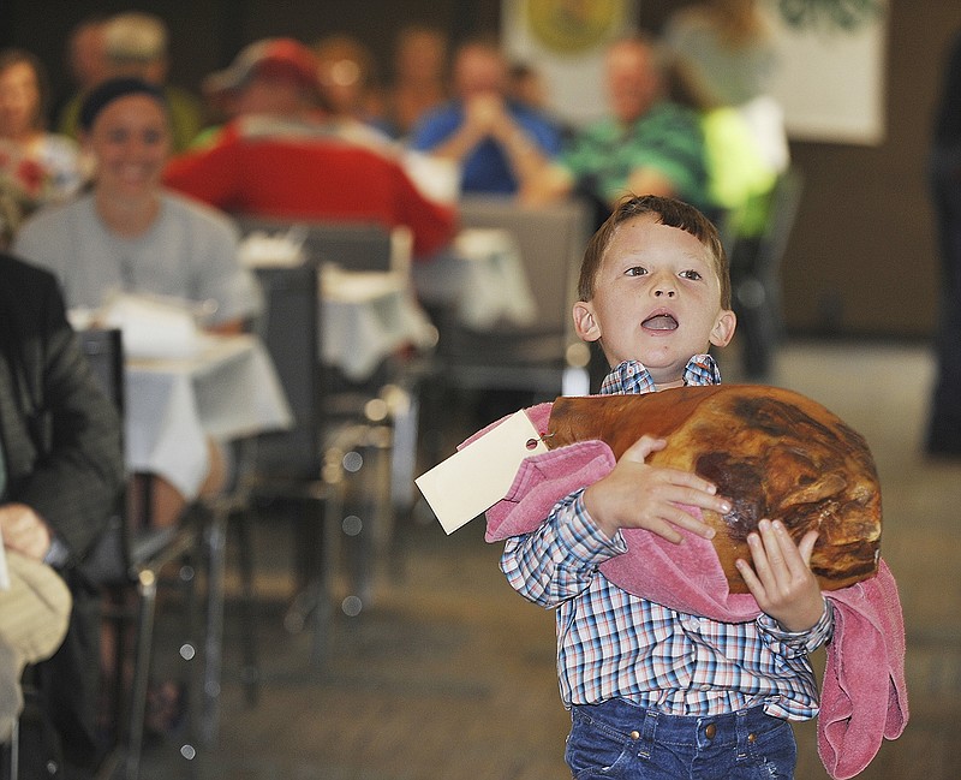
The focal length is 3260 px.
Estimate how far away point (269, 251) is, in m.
9.43
